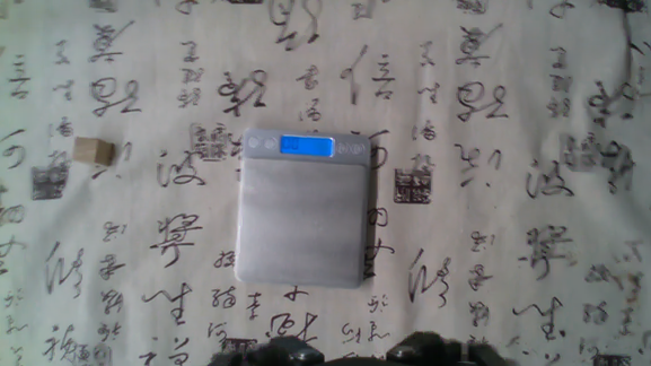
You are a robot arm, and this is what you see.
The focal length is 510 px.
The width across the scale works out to 10.2 cm.
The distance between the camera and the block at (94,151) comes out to 40.4 cm.
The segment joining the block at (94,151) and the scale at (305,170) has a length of 16.6 cm.
